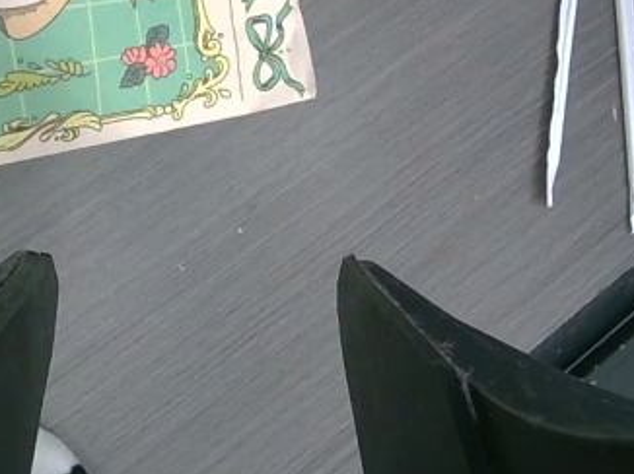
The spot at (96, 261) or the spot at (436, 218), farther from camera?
The spot at (436, 218).
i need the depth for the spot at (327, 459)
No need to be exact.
~0.43 meters.
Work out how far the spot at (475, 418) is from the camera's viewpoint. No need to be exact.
~0.08 meters.
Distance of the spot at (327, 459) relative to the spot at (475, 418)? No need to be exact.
~0.37 meters.
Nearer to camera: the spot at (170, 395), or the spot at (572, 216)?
The spot at (170, 395).
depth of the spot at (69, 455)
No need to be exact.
~0.35 meters.
